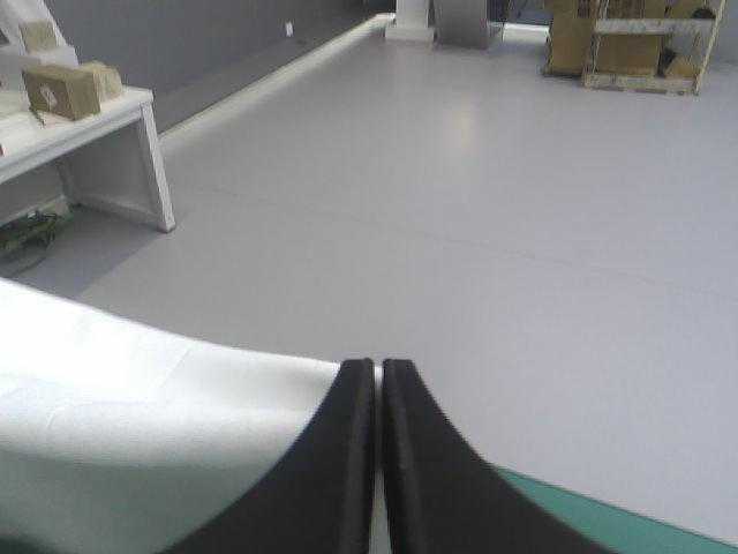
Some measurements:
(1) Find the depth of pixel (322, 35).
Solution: 4.71 m
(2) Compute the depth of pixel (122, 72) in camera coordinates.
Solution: 2.89 m
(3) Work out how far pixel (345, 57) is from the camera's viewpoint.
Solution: 4.40 m
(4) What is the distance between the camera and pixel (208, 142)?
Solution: 3.07 m
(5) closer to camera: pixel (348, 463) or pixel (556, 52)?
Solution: pixel (348, 463)
